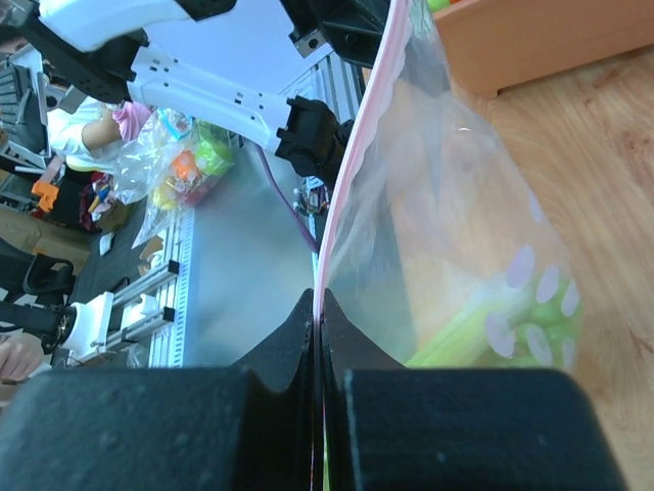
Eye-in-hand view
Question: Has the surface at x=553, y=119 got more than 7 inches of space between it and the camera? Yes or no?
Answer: yes

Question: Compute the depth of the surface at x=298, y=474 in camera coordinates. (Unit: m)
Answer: 0.073 metres

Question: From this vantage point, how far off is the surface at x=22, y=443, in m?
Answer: 0.030 metres

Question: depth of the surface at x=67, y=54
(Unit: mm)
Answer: 406 millimetres

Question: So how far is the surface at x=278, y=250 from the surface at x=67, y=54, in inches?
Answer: 15.4 inches

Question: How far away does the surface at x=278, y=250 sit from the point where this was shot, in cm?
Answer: 68.0 centimetres

